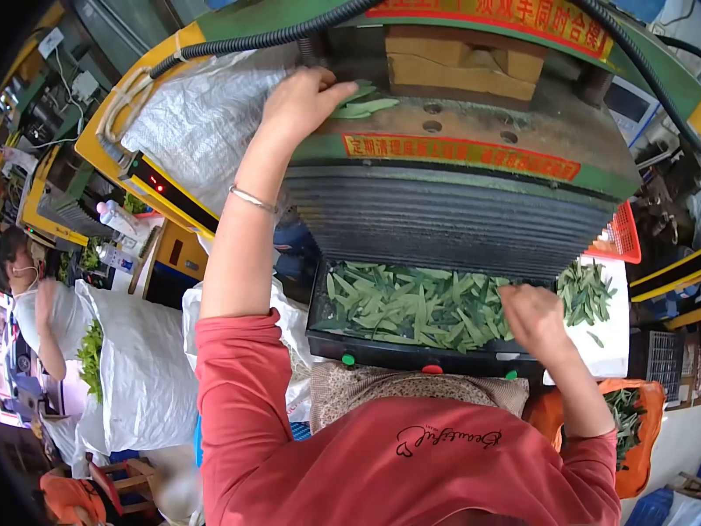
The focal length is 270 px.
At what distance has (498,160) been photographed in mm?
251

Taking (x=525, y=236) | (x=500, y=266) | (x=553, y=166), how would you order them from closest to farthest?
(x=553, y=166) → (x=525, y=236) → (x=500, y=266)

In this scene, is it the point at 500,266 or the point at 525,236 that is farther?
the point at 500,266

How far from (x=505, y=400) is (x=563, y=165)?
0.429 metres

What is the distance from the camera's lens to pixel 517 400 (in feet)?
1.389

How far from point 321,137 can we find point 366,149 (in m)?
0.055

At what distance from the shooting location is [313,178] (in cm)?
35.1

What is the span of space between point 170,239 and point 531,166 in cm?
120.3

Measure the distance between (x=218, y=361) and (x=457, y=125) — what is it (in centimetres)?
33.0

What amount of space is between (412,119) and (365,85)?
89 millimetres

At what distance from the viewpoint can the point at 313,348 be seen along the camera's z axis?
2.139ft

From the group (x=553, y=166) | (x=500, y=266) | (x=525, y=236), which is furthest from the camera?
(x=500, y=266)

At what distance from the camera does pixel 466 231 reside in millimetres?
366

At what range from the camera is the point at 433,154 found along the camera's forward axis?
0.272 meters

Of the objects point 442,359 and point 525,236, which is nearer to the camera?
point 525,236

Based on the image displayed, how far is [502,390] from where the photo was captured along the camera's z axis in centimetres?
42.4

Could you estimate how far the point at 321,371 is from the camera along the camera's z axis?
1.712 ft

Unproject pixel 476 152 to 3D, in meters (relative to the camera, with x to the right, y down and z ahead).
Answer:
(0.135, -0.122, 0.254)

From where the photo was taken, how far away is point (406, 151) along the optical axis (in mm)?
279

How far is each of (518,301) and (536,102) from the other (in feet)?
0.847

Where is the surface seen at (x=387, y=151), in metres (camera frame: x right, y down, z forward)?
(0.040, -0.126, 0.285)

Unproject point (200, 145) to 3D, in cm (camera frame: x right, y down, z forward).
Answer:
(-19.6, -14.8, 28.4)
